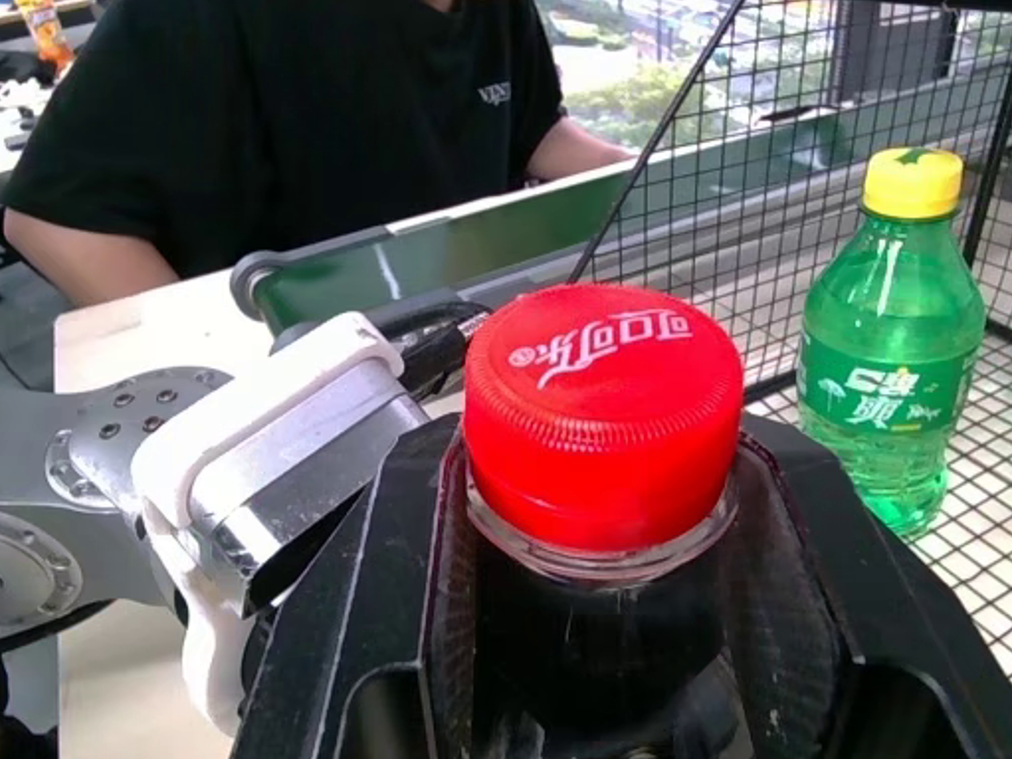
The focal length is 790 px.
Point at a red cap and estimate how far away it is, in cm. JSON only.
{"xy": [605, 391], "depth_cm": 7.0}
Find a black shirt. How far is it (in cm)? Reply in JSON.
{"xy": [266, 96], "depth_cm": 64.7}
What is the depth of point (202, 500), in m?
0.122
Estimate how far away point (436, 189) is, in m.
0.770
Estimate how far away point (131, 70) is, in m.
0.602
